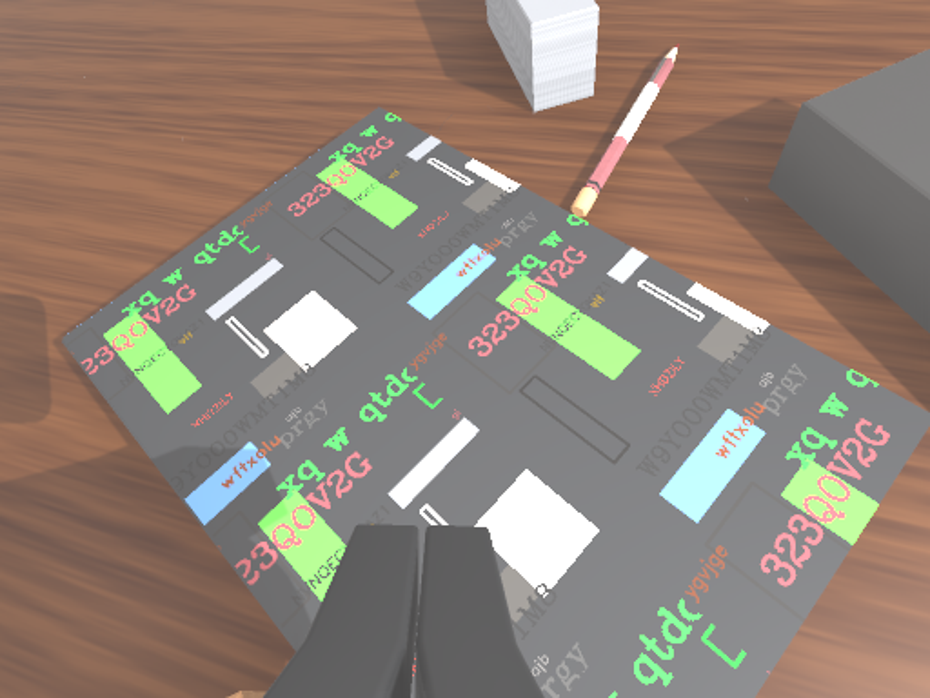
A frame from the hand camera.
Determine the left-right offset of the book from the fingertips. (Unit: cm) No need to be exact.
2 cm to the right
Determine the left-right offset of the pencil from the fingertips.
[1] 8 cm to the left
[2] 8 cm to the right
2
Determine the left-right offset of the block at (547, 46) from the fingertips.
[1] 5 cm to the left
[2] 5 cm to the right
2
Determine the left-right offset of the surface at (516, 155) from the fingertips.
[1] 3 cm to the right
[2] 3 cm to the left
1
Determine the left-right offset of the surface at (631, 451) from the fingertips.
[1] 5 cm to the right
[2] 5 cm to the left
1
Determine the left-right offset of the surface at (180, 111) from the fingertips.
[1] 14 cm to the left
[2] 14 cm to the right
1
Does the TCP fall short of the book after 6 cm along its heading?
[1] Yes
[2] No
1
What's the forward offset of the pencil from the fingertips along the tool axis?
[1] 19 cm
[2] 10 cm
1
